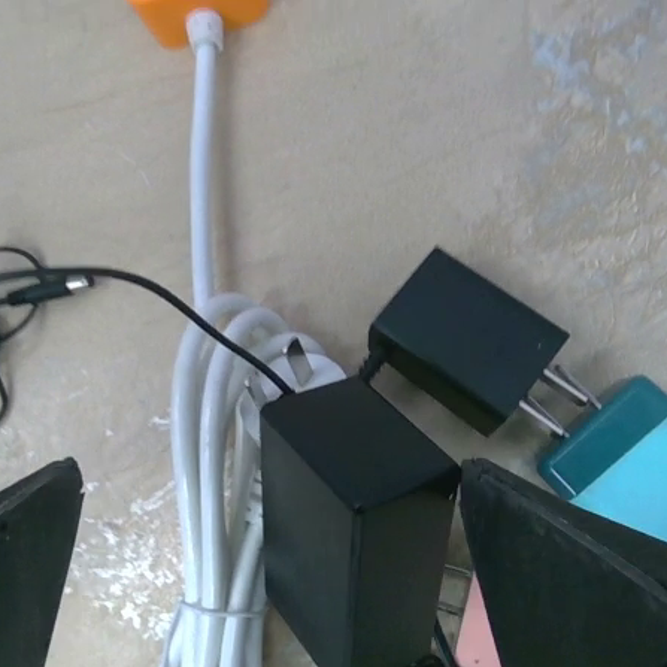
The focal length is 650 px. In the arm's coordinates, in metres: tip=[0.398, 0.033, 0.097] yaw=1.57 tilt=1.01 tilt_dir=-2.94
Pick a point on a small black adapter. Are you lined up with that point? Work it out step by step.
Small black adapter: pixel (470, 340)
Going straight down, the gripper lands at: (276, 480)
Gap right in the picture ~ 0.045 m
Gap up in the picture ~ 0.040 m
Picture right, in the arm's axes = (cos(yaw), sin(yaw)) = (cos(1.57), sin(1.57)) = (0.001, 1.000)
Picture up, in the arm's axes = (-sin(yaw), cos(yaw)) = (-1.000, 0.001)
Move = gap right * picture right + gap up * picture up = 0.045 * (0.001, 1.000) + 0.040 * (-1.000, 0.001) = (-0.040, 0.045) m
New position = tip + move = (0.398, 0.033) + (-0.040, 0.045) = (0.358, 0.078) m
Distance to move = sqrt((-0.040)**2 + 0.045**2) = 0.060 m
Lined up (within 0.02 m)? 0.060 >= 0.02, so no
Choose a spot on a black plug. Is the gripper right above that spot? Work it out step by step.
Black plug: pixel (358, 521)
Going straight down, the gripper lands at: (276, 480)
Gap right in the picture ~ 0.022 m
Gap up in the picture ~ -0.008 m
Picture right, in the arm's axes = (cos(yaw), sin(yaw)) = (cos(1.57), sin(1.57)) = (0.001, 1.000)
Picture up, in the arm's axes = (-sin(yaw), cos(yaw)) = (-1.000, 0.001)
Move = gap right * picture right + gap up * picture up = 0.022 * (0.001, 1.000) + (-0.008) * (-1.000, 0.001) = (0.008, 0.022) m
New position = tip + move = (0.398, 0.033) + (0.008, 0.022) = (0.406, 0.055) m
Distance to move = sqrt(0.008**2 + 0.022**2) = 0.023 m
Lined up (within 0.02 m)? 0.023 >= 0.02, so no
